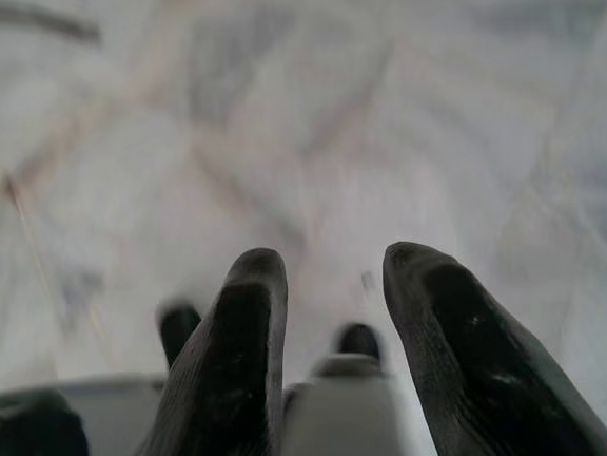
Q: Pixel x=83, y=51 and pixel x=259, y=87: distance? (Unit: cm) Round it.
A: 38 cm
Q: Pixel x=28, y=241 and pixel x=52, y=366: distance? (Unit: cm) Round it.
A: 21 cm
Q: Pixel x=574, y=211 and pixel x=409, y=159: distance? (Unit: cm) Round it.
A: 25 cm
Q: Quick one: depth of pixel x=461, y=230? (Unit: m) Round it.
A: 0.64 m
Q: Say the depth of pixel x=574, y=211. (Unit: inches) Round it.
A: 24 in
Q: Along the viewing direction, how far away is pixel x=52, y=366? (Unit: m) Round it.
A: 0.67 m
